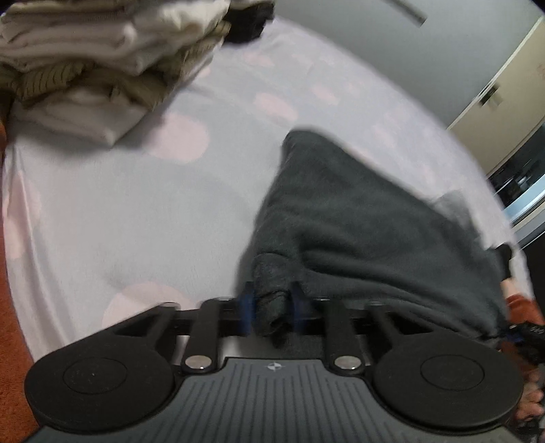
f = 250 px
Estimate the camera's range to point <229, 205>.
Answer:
212 mm
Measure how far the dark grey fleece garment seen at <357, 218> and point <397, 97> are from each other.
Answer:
881 mm
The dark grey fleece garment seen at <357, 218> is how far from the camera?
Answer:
214 mm
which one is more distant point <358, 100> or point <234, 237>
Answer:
Point <358, 100>
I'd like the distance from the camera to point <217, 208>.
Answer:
205 mm
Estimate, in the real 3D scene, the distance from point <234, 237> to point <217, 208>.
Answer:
29 mm
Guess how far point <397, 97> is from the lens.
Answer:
810 mm
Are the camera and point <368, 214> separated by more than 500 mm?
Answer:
No
